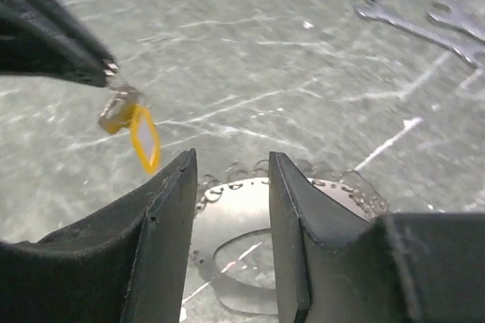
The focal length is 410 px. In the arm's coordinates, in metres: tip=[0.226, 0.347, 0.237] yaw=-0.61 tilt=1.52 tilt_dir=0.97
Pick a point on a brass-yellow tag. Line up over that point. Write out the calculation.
Brass-yellow tag: pixel (142, 130)
Going straight down, the gripper lands at: (255, 303)
Offset right in the picture ≈ -0.048 m
Offset up in the picture ≈ 0.037 m
Picture right, in the arm's axes = (cos(yaw), sin(yaw)) = (cos(-0.61), sin(-0.61)) = (0.820, -0.573)
Picture up, in the arm's axes = (-sin(yaw), cos(yaw)) = (0.573, 0.820)
Move = offset right * picture right + offset up * picture up = -0.048 * (0.820, -0.573) + 0.037 * (0.573, 0.820) = (-0.018, 0.058) m
New position = tip + move = (0.226, 0.347) + (-0.018, 0.058) = (0.208, 0.405) m
Length of the move = sqrt((-0.018)^2 + 0.058^2) = 0.061 m
Lined up already (within 0.02 m)? 0.061 >= 0.02, so no
